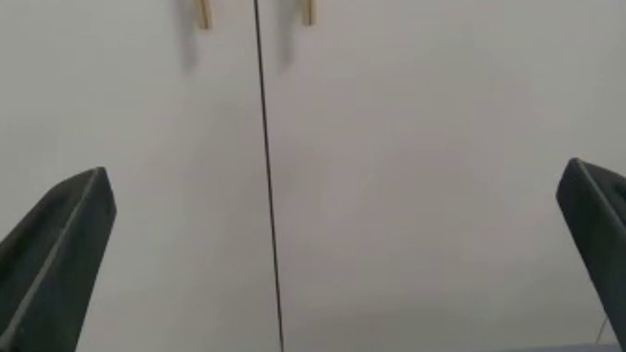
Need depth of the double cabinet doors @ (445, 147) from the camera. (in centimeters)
57.5 centimeters
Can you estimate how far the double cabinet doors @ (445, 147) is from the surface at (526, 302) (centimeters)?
26.0 centimeters
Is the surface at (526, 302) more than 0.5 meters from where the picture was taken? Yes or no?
yes
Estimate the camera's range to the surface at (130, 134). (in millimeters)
530 millimeters
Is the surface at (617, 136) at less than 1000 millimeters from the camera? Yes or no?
yes
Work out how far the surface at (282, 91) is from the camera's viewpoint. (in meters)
0.523 meters
